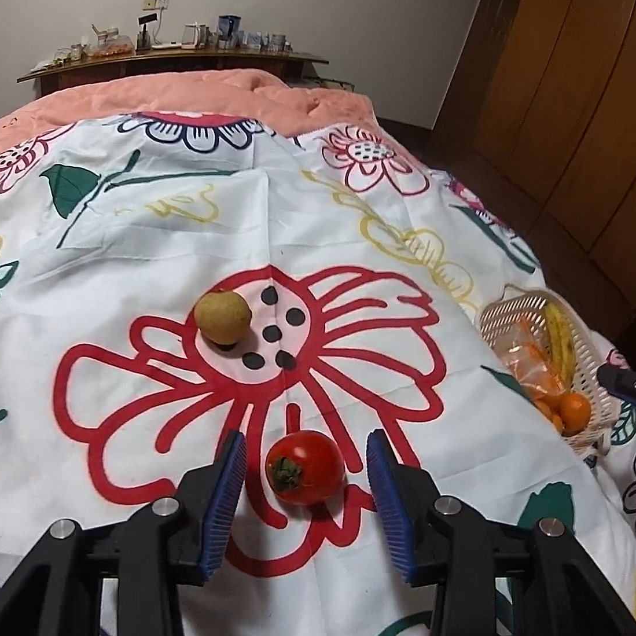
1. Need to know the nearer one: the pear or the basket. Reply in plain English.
That would be the pear.
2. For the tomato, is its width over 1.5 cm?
Yes.
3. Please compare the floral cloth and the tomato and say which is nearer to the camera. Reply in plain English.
Should be the tomato.
